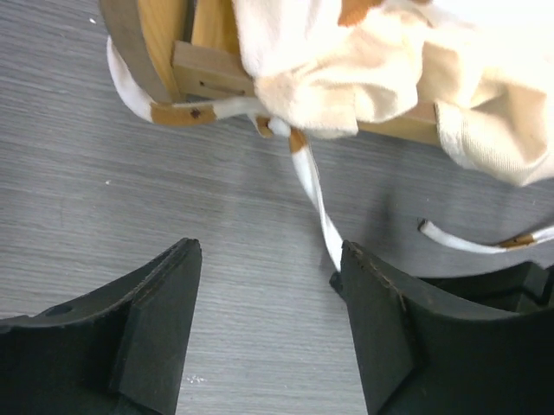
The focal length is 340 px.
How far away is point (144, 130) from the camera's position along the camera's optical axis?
0.225m

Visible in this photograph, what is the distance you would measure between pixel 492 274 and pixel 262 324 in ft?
0.514

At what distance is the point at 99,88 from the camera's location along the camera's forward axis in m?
0.216

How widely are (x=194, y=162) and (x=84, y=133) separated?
0.235 ft

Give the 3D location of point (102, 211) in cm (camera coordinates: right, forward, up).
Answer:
(-11.7, 22.5, -0.1)

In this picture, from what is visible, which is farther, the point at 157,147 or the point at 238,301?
the point at 238,301

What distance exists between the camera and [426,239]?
0.278 m

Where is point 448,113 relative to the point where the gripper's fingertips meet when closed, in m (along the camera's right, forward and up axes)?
(0.082, 0.006, 0.062)

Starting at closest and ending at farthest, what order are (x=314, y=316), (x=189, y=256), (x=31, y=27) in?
1. (x=189, y=256)
2. (x=31, y=27)
3. (x=314, y=316)

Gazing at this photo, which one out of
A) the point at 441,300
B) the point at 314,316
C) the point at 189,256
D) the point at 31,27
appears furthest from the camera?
the point at 314,316

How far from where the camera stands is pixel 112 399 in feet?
0.237

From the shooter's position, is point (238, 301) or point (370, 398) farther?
point (238, 301)

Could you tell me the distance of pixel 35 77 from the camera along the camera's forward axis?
8.20 inches

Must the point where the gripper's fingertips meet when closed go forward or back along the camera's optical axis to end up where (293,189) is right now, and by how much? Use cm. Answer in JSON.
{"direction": "forward", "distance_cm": 10.1}

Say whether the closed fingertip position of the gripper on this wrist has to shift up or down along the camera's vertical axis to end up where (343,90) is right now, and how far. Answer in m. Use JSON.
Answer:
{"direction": "up", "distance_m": 0.064}

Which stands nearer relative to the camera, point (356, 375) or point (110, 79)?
point (110, 79)

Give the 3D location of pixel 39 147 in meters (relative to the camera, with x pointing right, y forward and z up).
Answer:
(-0.151, 0.213, 0.039)

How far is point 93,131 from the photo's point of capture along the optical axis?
0.219 meters

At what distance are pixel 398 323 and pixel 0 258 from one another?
0.247m

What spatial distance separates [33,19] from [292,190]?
0.194m

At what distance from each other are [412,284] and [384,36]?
0.304 feet

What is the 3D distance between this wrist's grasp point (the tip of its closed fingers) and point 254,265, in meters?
0.105

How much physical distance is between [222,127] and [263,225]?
0.246ft

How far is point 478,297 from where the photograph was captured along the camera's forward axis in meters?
0.175

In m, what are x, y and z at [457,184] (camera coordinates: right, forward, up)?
(0.148, 0.278, 0.020)

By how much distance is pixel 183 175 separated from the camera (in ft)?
0.765

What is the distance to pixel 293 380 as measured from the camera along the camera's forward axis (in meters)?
0.268
